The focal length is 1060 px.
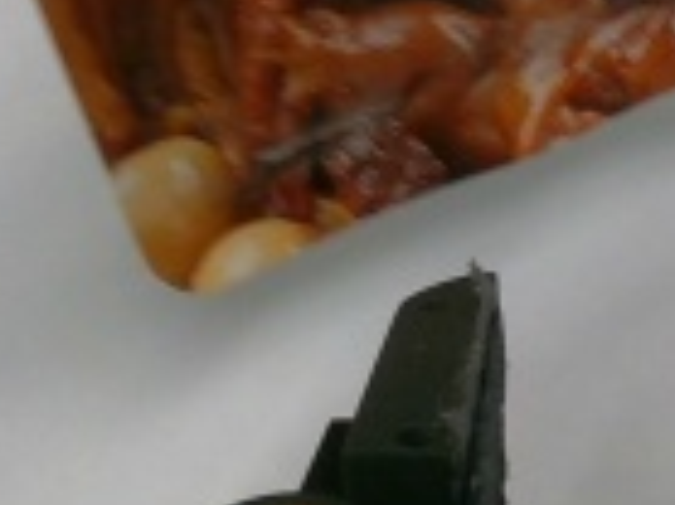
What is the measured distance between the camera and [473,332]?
94 mm

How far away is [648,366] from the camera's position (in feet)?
0.669

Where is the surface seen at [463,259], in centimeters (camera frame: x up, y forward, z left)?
(-0.2, 23.1, -2.8)

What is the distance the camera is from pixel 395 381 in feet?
0.283

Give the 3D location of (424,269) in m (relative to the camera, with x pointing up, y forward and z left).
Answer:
(-0.004, 0.231, -0.020)

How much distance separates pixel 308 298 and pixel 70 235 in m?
0.061

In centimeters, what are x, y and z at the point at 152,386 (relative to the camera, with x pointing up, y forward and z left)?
(-2.7, 22.5, 3.6)

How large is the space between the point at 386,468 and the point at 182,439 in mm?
146

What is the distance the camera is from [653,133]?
24.5 centimetres

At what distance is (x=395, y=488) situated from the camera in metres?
0.075

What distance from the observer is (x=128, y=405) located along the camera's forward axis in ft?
0.732

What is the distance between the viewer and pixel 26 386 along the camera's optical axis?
23.1 centimetres

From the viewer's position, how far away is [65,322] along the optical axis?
0.241 metres

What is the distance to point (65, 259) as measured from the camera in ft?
0.832

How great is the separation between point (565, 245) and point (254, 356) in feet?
0.230
